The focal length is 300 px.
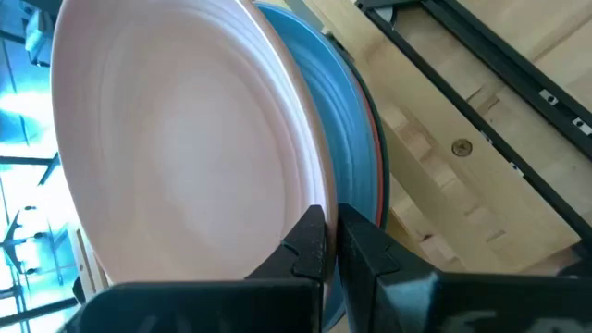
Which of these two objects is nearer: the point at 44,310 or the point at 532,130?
the point at 532,130

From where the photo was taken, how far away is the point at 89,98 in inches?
7.58

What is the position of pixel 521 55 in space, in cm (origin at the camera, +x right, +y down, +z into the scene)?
(19.2, -9.8, 25.8)

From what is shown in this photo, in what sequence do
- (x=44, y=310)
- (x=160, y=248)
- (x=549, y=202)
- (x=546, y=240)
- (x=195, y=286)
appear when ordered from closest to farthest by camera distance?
(x=195, y=286)
(x=546, y=240)
(x=160, y=248)
(x=549, y=202)
(x=44, y=310)

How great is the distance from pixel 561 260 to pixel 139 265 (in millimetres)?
327

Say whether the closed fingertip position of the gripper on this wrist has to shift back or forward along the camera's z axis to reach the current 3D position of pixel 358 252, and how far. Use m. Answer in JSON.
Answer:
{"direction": "back", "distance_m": 0.037}

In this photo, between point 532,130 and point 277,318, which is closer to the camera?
point 277,318

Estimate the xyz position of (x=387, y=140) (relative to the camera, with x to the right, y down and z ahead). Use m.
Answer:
(0.048, -0.015, 0.166)

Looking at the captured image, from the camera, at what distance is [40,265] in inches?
117.15

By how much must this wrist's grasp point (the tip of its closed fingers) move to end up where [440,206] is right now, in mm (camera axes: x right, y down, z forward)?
(59, 1, 40)

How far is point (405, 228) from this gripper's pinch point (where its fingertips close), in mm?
231

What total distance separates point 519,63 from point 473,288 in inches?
11.73

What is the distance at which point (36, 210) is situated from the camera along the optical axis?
3.036m

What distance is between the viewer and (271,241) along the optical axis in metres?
0.151

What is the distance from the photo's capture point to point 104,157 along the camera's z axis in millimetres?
204

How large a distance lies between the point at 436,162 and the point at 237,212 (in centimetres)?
10.8

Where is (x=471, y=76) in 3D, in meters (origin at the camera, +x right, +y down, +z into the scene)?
(0.166, -0.089, 0.291)

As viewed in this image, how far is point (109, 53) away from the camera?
177mm

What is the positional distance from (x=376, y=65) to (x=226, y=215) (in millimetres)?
121

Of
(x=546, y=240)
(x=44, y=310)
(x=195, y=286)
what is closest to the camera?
(x=195, y=286)

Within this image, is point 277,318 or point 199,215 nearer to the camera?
point 277,318

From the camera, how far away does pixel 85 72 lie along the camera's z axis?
0.603ft

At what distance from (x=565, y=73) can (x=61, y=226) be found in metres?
3.574

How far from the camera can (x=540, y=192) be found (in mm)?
249

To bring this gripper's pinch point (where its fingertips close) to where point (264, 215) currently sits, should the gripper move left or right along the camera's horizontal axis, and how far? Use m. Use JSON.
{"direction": "left", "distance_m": 0.029}

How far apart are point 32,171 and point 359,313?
164.77 inches

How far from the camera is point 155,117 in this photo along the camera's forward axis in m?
0.189
